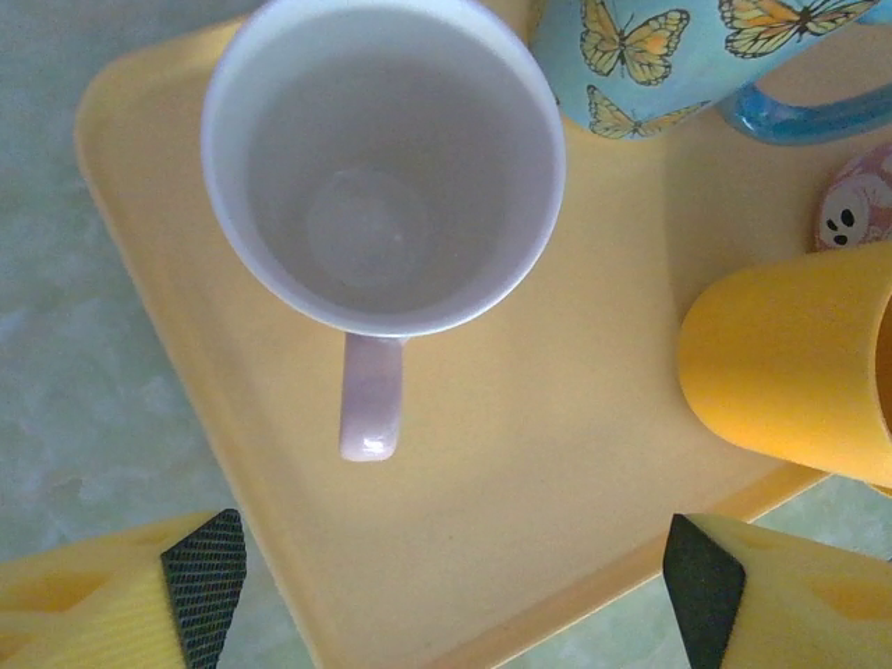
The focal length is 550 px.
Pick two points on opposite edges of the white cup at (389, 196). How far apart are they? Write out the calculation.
True size ≈ 7.9 cm
Edges: (250, 270), (557, 107)
Size in pixels = √((557 - 250)² + (270 - 107)²) = 348 px
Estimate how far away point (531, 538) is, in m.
0.23
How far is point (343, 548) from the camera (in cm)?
21.8
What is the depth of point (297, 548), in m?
0.21
